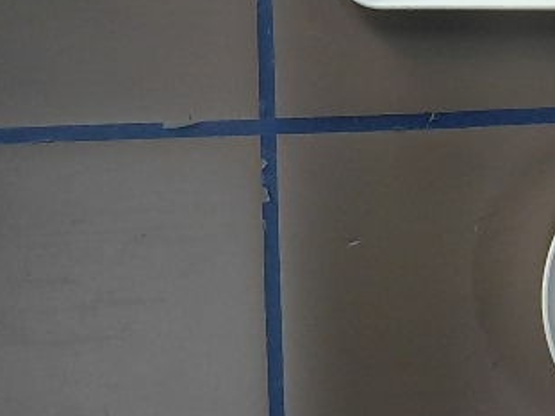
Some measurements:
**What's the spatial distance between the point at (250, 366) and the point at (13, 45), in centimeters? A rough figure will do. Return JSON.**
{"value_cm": 25}

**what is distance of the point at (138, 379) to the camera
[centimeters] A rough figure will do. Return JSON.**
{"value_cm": 52}

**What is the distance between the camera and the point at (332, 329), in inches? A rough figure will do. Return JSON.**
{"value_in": 20}

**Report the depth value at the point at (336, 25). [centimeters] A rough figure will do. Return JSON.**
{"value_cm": 50}

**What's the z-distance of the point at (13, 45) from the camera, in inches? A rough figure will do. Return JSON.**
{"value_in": 20}

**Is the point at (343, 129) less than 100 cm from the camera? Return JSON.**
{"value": true}

